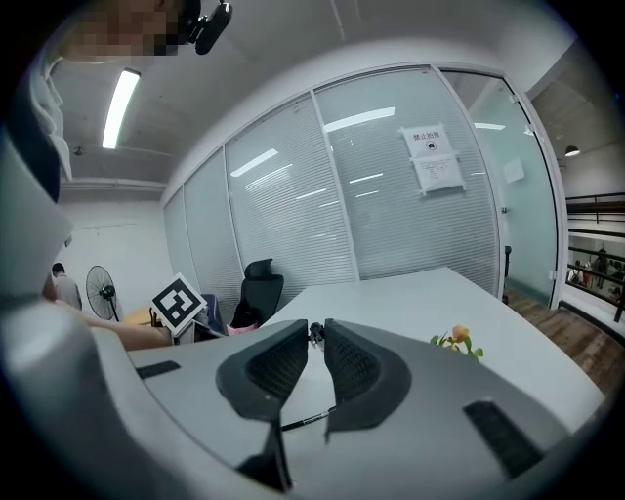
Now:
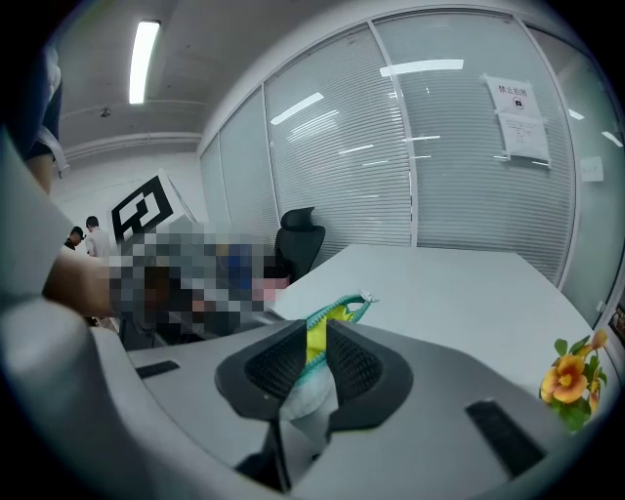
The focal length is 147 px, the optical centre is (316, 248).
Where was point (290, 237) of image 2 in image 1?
[254, 287]
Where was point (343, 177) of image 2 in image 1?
[293, 230]
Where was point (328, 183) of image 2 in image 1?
[282, 236]
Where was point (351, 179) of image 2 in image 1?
[300, 231]
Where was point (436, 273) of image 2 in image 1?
[369, 299]
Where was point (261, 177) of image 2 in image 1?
[224, 231]
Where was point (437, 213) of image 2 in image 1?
[371, 249]
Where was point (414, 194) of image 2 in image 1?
[350, 238]
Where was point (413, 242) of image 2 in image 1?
[357, 277]
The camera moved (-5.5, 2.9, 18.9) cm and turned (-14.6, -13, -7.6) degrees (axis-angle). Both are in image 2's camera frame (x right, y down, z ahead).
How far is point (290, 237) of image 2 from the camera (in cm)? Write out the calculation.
Same point in image 1: (254, 287)
Lens distortion: small
With the camera's turn undone = (254, 287) rotated by (14.6, 13, 7.6) degrees = (290, 242)
Shift in y = 242 - 237 = 5 px, too small to triangulate
Depth by eye ≈ 109.3 cm
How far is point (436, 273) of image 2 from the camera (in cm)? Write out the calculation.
Same point in image 1: (369, 299)
Lens distortion: too large to triangulate
Depth by eye ≈ 44.9 cm
